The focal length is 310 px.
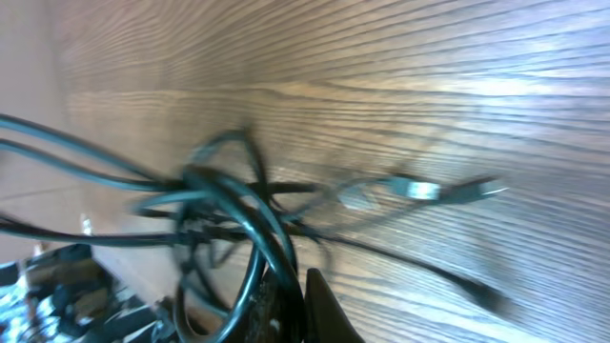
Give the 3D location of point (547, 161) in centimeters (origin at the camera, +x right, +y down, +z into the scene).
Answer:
(14.2, -0.5, 17.7)

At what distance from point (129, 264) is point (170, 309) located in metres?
0.20

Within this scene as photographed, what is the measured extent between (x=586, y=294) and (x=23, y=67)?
972 millimetres

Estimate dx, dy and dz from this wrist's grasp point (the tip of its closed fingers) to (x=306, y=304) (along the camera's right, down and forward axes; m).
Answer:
(0.001, -0.003, -0.021)

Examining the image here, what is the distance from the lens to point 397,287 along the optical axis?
10.01 inches

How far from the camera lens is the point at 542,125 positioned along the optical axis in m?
0.17

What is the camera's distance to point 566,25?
0.16 metres

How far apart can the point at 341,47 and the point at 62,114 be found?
0.79 m

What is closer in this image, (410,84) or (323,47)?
(410,84)

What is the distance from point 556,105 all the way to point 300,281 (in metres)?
0.26

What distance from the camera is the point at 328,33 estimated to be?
25.2 centimetres

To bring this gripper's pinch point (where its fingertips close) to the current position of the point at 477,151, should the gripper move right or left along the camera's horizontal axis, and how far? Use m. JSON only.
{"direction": "right", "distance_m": 0.113}

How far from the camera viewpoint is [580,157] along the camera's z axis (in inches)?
6.59

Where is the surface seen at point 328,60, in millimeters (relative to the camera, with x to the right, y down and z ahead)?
(22, -91, 257)

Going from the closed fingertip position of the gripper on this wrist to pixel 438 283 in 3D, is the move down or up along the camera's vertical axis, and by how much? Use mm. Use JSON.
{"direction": "down", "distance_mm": 51}

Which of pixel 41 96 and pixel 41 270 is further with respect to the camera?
pixel 41 270

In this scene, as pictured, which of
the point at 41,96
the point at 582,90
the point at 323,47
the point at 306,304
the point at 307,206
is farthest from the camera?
the point at 41,96

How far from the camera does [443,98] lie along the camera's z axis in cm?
20.6

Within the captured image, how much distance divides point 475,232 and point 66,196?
906 millimetres

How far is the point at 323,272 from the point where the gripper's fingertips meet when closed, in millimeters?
220

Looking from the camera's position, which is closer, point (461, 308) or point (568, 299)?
point (568, 299)

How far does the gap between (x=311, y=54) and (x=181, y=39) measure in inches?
8.19

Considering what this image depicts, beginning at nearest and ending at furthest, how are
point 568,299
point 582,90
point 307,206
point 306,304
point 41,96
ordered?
point 306,304, point 582,90, point 568,299, point 307,206, point 41,96

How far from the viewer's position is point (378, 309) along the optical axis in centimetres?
27.0

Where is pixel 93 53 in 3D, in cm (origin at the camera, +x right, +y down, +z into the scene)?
(-39.3, -21.8, 57.7)

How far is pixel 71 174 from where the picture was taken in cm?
77.0

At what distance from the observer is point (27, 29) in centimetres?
67.3
